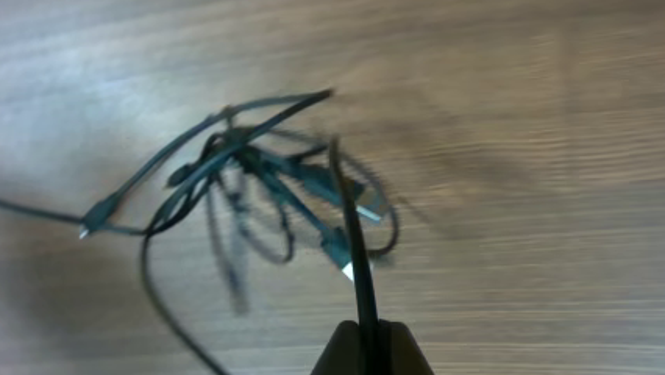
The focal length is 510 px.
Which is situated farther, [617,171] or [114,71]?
[114,71]

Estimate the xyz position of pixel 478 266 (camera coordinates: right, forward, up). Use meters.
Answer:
(0.092, 0.314, -0.049)

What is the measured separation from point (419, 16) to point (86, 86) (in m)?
0.24

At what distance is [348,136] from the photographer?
0.33 metres

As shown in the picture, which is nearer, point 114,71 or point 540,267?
point 540,267

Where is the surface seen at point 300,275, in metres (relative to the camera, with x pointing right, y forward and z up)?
(-0.020, 0.340, -0.058)

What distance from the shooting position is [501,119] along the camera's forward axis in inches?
12.04

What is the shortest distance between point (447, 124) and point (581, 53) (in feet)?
0.30

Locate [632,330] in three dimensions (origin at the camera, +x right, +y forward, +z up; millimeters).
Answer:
(182, 296, -87)

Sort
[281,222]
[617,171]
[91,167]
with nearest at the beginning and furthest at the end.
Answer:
[617,171] < [281,222] < [91,167]

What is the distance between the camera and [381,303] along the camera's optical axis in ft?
1.08

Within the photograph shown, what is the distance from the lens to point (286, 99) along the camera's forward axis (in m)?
0.34

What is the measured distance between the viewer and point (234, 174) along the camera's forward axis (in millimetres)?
346

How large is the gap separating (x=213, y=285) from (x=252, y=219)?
5.3 centimetres

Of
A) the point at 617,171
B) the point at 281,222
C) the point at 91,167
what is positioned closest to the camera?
the point at 617,171

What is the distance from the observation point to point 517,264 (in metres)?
0.31

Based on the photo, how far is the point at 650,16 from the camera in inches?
11.14

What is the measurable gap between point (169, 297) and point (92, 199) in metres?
0.09

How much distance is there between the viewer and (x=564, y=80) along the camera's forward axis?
0.30 metres

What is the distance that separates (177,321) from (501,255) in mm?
223

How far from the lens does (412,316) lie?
0.33 metres

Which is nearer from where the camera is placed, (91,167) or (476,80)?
(476,80)

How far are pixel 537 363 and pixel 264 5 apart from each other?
0.947ft
